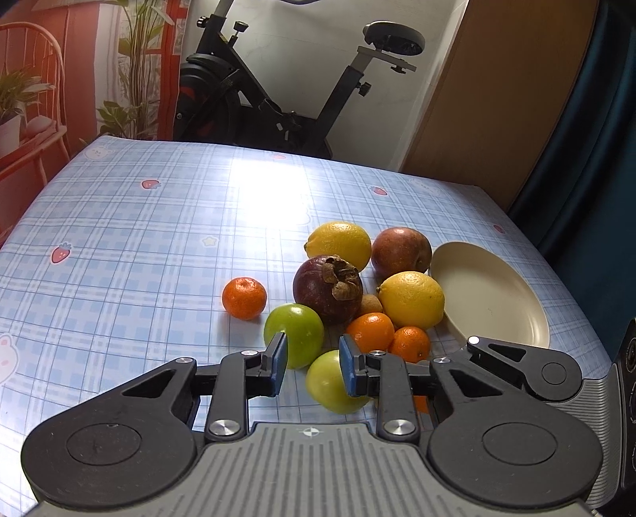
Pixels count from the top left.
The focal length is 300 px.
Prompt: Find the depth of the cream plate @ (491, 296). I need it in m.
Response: about 0.354 m

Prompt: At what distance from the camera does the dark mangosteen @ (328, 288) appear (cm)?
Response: about 23.9 cm

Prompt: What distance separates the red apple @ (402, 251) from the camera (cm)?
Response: about 29.6 cm

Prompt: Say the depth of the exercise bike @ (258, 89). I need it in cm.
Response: about 97.9 cm

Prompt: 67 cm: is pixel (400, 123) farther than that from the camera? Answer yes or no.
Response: yes

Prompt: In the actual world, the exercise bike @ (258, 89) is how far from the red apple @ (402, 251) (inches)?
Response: about 39.4 in

